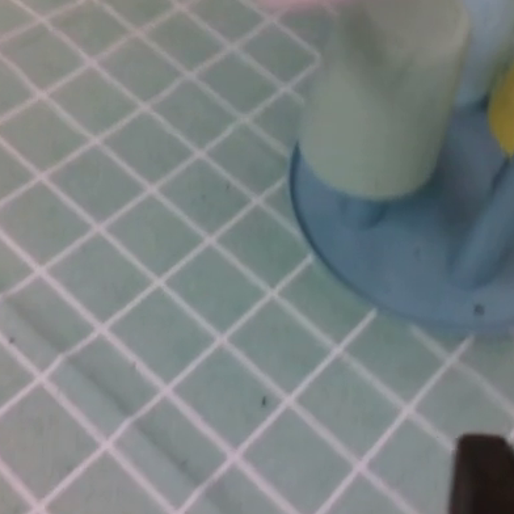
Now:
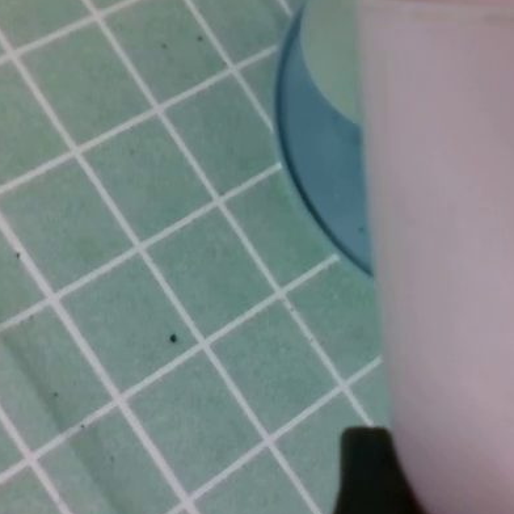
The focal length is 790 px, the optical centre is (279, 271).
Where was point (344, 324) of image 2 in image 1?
[395, 362]
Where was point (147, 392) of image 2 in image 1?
[255, 446]
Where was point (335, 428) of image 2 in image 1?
[411, 444]
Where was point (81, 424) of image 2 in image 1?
[210, 479]
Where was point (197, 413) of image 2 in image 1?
[297, 454]
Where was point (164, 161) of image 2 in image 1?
[224, 274]
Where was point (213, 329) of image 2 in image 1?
[293, 387]
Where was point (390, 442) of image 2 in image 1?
on the gripper
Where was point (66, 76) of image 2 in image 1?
[139, 233]
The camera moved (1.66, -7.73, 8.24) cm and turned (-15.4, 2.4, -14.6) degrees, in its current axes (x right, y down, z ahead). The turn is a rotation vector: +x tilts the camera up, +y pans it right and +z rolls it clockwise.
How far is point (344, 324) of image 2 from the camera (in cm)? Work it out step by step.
Same point in image 1: (395, 362)
Lens distortion: small
Corrected for the turn = (395, 362) rotated by (15.4, -2.4, 14.6) degrees = (362, 173)
Shift in y = 173 - 324 = -151 px
Pixels from centre = 173 - 271 = -98 px
Depth = (focal length * move down - pixels from centre * move ahead) / shift = (790 * (-7.73) - (-98) * 8.24) / (-151) = (-6106.7 - (-807.52)) / (-151) = -5299.18 / (-151) = 35.1 cm
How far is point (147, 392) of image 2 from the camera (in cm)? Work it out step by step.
Same point in image 1: (255, 446)
Lens distortion: small
Corrected for the turn = (255, 446) rotated by (15.4, -2.4, 14.6) degrees = (207, 218)
Shift in y = 218 - 392 = -174 px
Pixels from centre = 218 - 271 = -53 px
Depth = (focal length * move down - pixels from centre * move ahead) / shift = (790 * (-7.73) - (-53) * 8.24) / (-174) = (-6106.7 - (-436.72)) / (-174) = -5669.98 / (-174) = 32.6 cm
